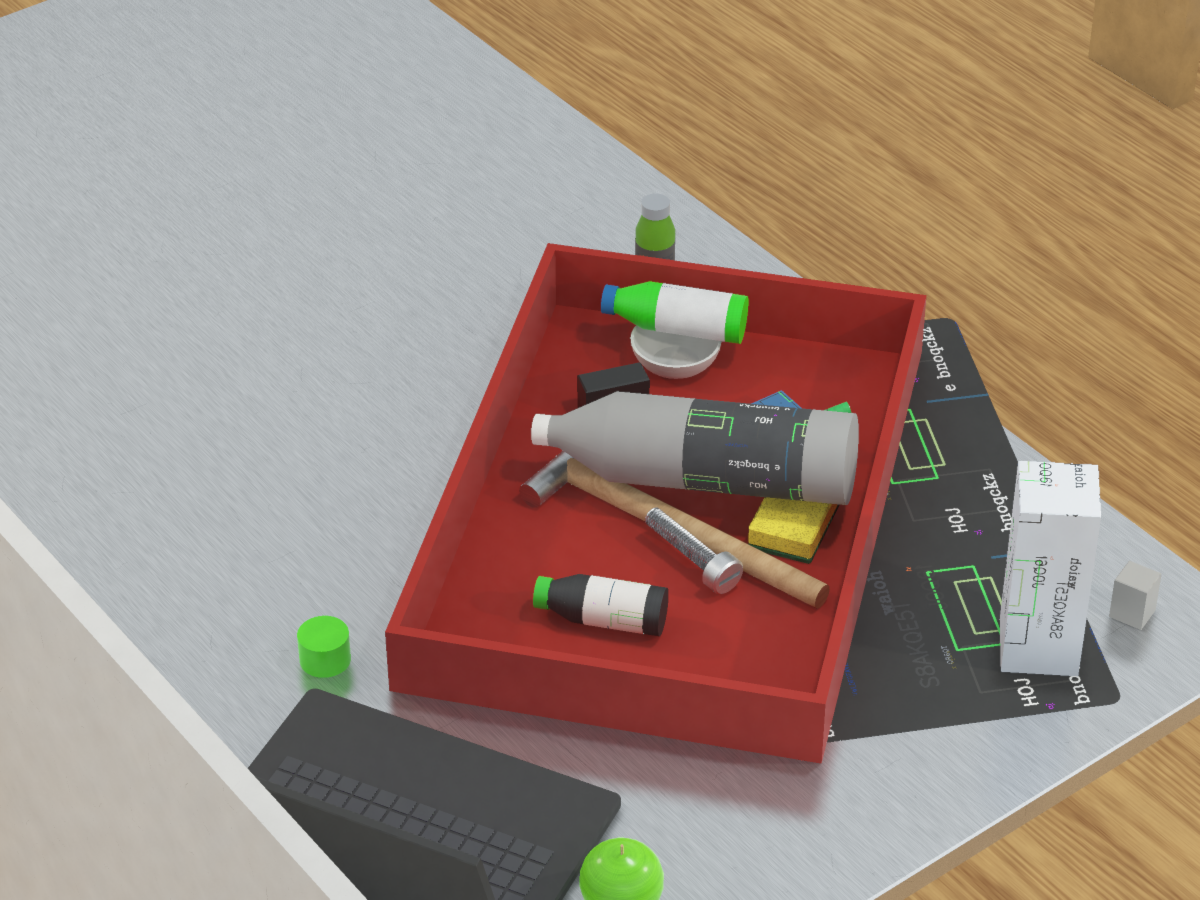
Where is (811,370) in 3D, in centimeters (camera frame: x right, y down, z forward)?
(21.8, -8.2, 300.2)

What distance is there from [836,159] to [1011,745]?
242.7 cm

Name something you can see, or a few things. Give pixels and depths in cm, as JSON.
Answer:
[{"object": "laptop", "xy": [429, 799], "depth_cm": 253.9}, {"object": "hammer", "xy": [699, 529], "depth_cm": 278.0}]

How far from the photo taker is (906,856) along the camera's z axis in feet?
8.211

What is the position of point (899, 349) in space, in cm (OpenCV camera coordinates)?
(31.1, -10.4, 301.9)

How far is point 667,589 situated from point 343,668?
30.8cm

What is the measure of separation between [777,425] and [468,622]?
0.346 m

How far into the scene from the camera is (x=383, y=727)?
2.605 meters

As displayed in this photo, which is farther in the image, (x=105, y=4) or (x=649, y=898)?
(x=105, y=4)

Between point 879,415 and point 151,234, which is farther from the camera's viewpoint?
point 151,234

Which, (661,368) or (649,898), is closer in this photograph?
(649,898)

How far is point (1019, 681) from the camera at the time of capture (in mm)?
2662

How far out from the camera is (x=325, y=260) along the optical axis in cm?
315.4

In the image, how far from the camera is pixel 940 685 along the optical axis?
2.659 metres

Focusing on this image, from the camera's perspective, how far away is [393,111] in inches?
132.77

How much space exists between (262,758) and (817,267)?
2.272 meters

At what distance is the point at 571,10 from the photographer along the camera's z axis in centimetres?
526.8

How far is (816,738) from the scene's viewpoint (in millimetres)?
2566
